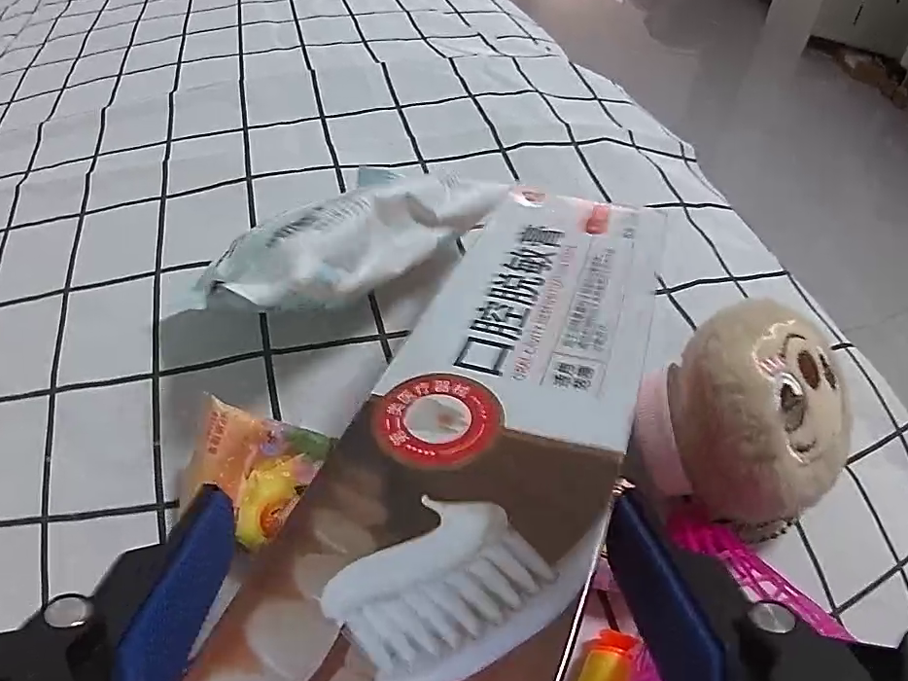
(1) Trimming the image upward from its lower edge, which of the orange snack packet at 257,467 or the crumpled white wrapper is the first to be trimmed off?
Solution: the orange snack packet
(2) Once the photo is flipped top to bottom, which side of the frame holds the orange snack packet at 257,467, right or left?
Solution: left
